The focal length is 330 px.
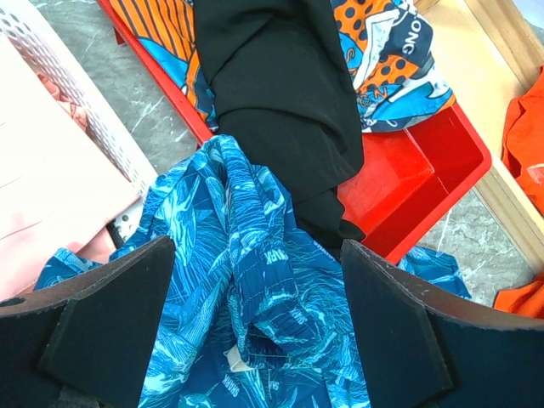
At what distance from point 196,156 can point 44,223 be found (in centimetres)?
14.7

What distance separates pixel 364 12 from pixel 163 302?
40.7 centimetres

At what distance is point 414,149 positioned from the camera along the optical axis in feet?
1.536

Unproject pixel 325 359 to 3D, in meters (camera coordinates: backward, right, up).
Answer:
(-0.332, 0.055, -0.154)

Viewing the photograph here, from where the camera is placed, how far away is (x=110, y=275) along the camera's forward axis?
95mm

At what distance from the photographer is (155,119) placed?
36.9 centimetres

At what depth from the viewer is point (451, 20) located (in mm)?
529

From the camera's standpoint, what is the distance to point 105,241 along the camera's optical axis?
309 mm

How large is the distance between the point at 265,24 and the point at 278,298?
0.262m

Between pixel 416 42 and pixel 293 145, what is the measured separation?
21.5cm

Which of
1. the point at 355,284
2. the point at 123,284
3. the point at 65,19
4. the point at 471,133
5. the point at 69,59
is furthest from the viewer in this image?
the point at 471,133

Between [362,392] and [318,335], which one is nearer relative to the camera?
[318,335]

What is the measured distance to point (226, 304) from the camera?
0.955ft

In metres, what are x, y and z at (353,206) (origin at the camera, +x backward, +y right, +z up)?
(-0.424, 0.105, -0.001)

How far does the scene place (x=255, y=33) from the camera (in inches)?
12.76

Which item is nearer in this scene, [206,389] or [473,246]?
[206,389]

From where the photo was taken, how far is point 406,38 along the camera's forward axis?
1.273 feet

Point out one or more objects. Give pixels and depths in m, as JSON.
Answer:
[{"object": "draped garment", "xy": [280, 85], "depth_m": 0.318}, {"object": "printed cloth", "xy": [391, 59], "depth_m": 0.403}, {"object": "basket", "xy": [77, 94], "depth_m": 0.290}, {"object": "tray", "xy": [425, 170], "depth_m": 0.468}, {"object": "shorts", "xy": [247, 307], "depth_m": 0.218}]
